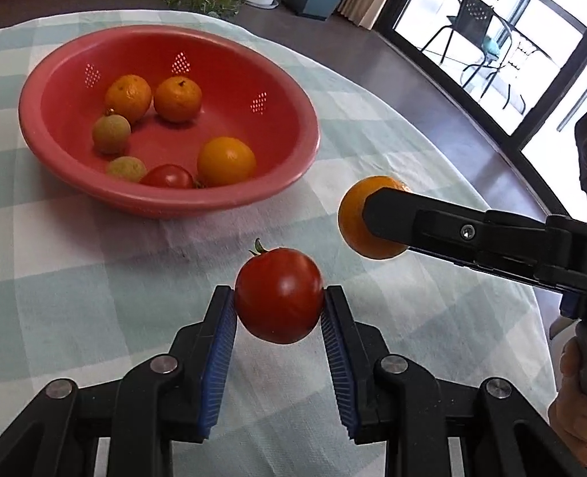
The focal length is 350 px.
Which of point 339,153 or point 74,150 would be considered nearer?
point 74,150

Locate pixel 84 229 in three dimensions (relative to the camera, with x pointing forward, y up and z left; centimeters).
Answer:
(18.0, 0.3, 12.1)

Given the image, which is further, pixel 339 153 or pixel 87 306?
pixel 339 153

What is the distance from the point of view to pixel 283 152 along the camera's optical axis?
22.3cm

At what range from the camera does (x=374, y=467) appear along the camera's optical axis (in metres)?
0.163

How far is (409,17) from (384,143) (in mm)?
2665

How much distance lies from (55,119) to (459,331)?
0.319 metres

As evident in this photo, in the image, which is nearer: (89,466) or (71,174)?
(89,466)

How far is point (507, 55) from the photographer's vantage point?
2.336 m

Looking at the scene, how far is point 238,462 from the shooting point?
144 millimetres

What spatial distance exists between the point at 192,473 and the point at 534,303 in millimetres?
343

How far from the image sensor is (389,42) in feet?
7.666

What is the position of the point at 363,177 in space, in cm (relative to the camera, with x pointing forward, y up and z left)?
(31.0, 5.5, -6.3)

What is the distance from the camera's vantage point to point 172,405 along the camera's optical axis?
71mm

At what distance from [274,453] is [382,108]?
1.317ft

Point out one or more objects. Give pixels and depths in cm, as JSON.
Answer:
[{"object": "glossy red tomato", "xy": [279, 303], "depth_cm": 11.1}]

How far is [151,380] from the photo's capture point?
7.3 centimetres

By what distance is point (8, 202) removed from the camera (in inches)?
6.48
